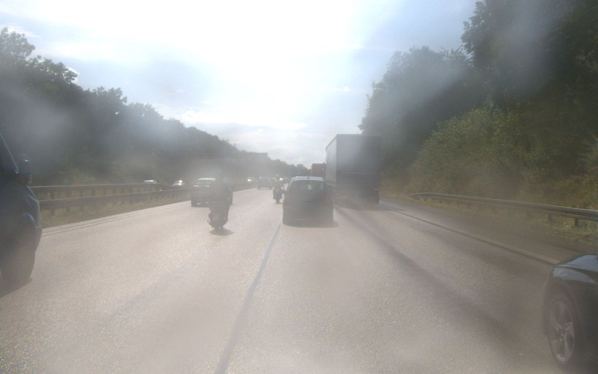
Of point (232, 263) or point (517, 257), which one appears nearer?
point (232, 263)

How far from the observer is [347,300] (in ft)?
24.9

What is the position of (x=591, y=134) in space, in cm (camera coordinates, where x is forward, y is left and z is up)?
(2883, -1425, 242)

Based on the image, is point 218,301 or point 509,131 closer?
point 218,301

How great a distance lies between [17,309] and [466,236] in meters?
12.5

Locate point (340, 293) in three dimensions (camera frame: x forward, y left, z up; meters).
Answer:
(8.11, -0.56, -1.38)

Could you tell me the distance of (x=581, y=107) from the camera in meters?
29.9

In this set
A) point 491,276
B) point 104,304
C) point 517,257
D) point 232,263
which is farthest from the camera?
point 517,257

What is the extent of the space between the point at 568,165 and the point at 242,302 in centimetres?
2570

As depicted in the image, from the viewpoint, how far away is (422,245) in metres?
14.0

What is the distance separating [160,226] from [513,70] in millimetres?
25247

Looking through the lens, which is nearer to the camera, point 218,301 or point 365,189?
point 218,301

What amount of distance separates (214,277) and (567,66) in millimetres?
28635

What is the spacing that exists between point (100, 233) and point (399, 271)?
374 inches

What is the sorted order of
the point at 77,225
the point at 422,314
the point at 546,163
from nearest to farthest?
1. the point at 422,314
2. the point at 77,225
3. the point at 546,163

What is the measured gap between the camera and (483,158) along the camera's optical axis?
36.2 meters

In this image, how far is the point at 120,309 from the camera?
6.92 meters

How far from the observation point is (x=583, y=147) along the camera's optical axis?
91.4 feet

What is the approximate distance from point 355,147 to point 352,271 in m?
24.1

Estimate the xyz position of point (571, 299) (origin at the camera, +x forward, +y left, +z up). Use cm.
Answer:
(489, -224, -88)

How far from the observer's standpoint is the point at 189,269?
10.1 metres

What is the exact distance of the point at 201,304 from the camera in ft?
23.9

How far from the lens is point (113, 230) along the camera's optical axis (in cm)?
1701
